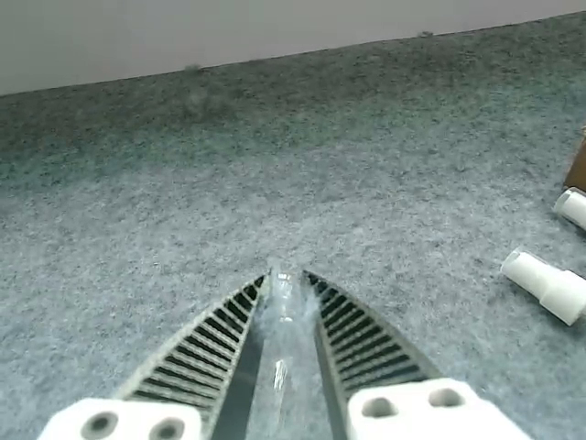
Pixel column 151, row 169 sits thirty-four centimetres from the camera.
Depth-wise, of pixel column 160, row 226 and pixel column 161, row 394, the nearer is pixel column 161, row 394.
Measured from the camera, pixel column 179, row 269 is twenty-six centimetres away.
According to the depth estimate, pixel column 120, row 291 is twenty-five centimetres from the camera.
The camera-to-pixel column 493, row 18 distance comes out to forty-six centimetres.
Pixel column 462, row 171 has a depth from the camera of thirty-one centimetres.
